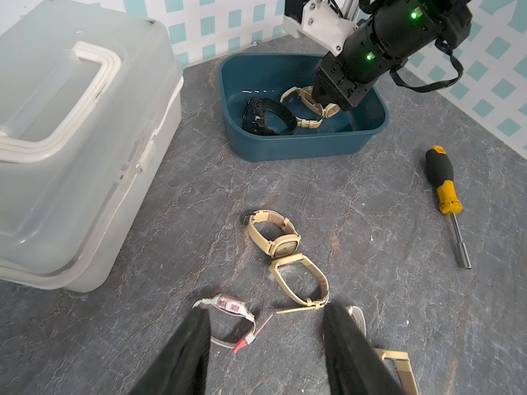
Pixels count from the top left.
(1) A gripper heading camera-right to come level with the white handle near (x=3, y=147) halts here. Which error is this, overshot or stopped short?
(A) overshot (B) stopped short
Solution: (A) overshot
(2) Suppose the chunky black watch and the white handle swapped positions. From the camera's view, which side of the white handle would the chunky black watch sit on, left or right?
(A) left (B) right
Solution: (A) left
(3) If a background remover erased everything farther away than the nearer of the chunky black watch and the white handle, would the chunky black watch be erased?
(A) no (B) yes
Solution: (B) yes
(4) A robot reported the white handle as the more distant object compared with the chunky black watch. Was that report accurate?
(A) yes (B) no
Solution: (B) no
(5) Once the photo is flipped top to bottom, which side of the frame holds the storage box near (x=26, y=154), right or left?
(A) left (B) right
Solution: (A) left
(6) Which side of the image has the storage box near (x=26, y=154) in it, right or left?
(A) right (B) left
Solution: (B) left
